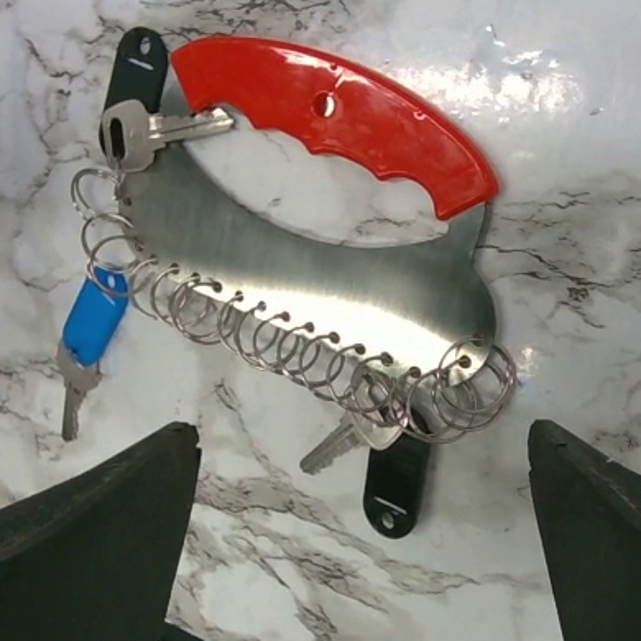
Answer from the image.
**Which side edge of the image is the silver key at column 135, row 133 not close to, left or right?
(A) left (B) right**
(B)

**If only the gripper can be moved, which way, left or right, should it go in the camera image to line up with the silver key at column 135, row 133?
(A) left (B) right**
(A)

